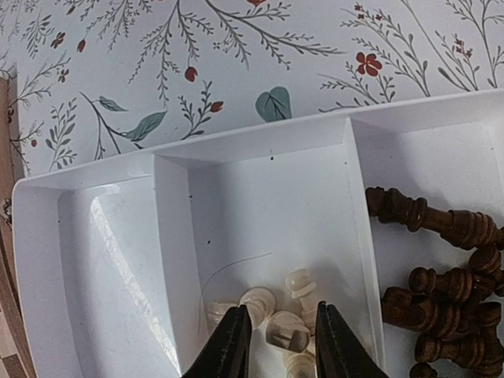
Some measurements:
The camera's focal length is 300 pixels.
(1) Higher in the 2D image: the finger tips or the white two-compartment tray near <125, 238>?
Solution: In the 2D image, the white two-compartment tray near <125, 238> appears higher than the finger tips.
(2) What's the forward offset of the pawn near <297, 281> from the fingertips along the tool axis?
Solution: Roughly 3.0 centimetres.
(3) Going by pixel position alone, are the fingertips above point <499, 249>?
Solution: No.
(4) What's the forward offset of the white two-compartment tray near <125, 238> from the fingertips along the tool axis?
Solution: Roughly 5.4 centimetres.
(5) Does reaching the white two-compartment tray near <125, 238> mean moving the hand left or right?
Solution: Going by the photo, left.
